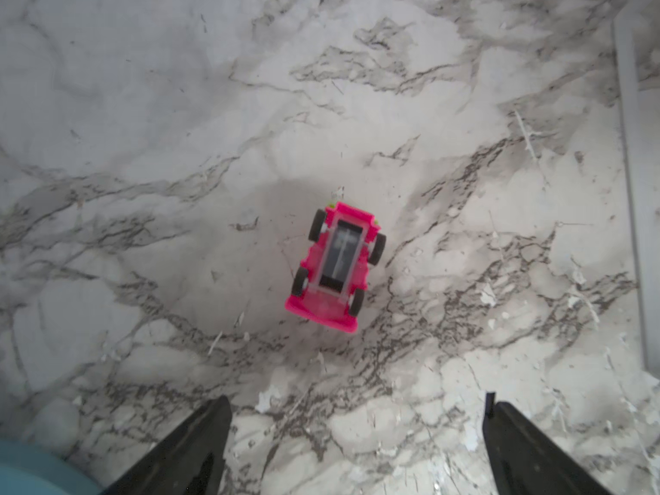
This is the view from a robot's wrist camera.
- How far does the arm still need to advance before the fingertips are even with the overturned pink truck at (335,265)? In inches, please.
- About 1.5 inches along the axis.
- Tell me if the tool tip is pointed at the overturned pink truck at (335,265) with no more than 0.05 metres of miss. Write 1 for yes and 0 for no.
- 1
